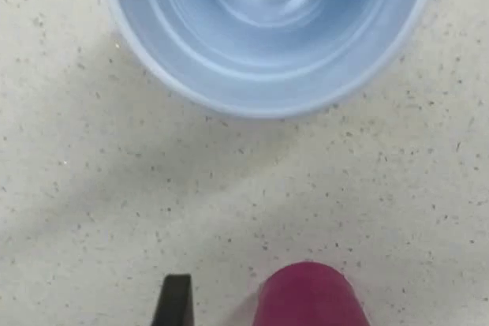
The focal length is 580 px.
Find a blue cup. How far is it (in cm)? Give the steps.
Position in the image: (266, 94)
Edges: (122, 35), (409, 35)
Apparent size = 409 - 122 = 287 px
Real size: about 8.3 cm
Depth = focal length * real size / apparent size = 580 * 8.3 / 287 = 16.8 cm
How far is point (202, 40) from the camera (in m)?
0.190
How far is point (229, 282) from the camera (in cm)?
34.4
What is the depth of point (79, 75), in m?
0.298
